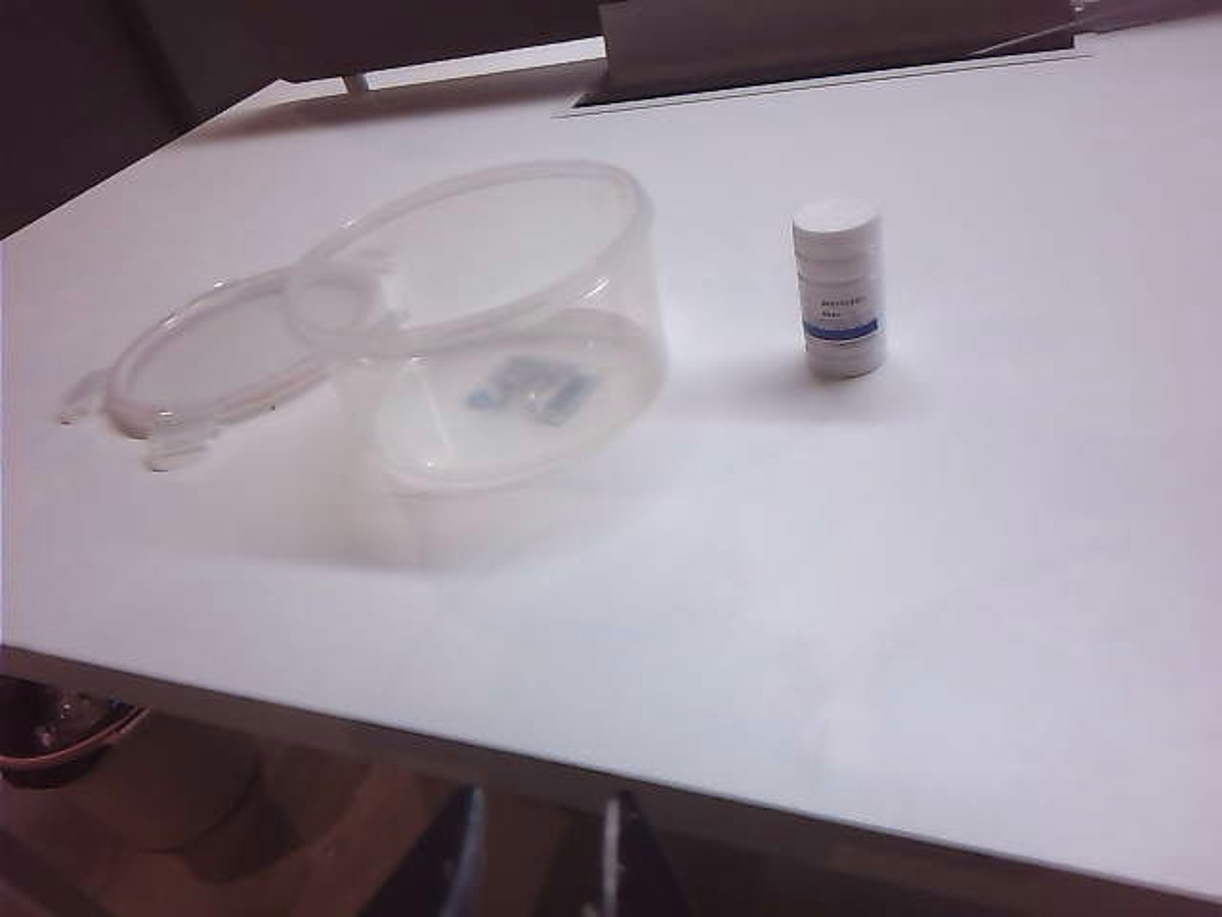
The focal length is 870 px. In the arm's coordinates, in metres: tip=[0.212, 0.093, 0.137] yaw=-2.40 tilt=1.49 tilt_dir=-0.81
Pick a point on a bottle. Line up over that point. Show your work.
Bottle: pixel (839, 291)
Where the gripper would land: below the picture
Gap right in the picture ≈ 0.068 m
Gap up in the picture ≈ 0.246 m
Picture right, in the arm's axes = (cos(yaw), sin(yaw)) = (cos(-2.40), sin(-2.40)) = (-0.737, -0.675)
Picture up, in the arm's axes = (-sin(yaw), cos(yaw)) = (0.675, -0.737)
Move = gap right · picture right + gap up · picture up = 0.068 · (-0.737, -0.675) + 0.246 · (0.675, -0.737) = (0.116, -0.227) m
Goal = tip + move = (0.212, 0.093) + (0.116, -0.227) = (0.328, -0.134) m
Distance to move = √(0.116² + (-0.227)²) = 0.255 m
Lined up before moving (within 0.02 m)? 0.255 ≥ 0.02, so no
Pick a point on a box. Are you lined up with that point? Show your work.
Box: pixel (499, 325)
Where the gripper would land: below the picture
Gap right in the picture ≈ -0.051 m
Gap up in the picture ≈ 0.216 m
Picture right, in the arm's axes = (cos(yaw), sin(yaw)) = (cos(-2.40), sin(-2.40)) = (-0.737, -0.675)
Picture up, in the arm's axes = (-sin(yaw), cos(yaw)) = (0.675, -0.737)
Move = gap right · picture right + gap up · picture up = -0.051 · (-0.737, -0.675) + 0.216 · (0.675, -0.737) = (0.183, -0.125) m
Goal = tip + move = (0.212, 0.093) + (0.183, -0.125) = (0.395, -0.032) m
Distance to move = √(0.183² + (-0.125)²) = 0.222 m
Lined up (within 0.02 m)? 0.222 ≥ 0.02, so no
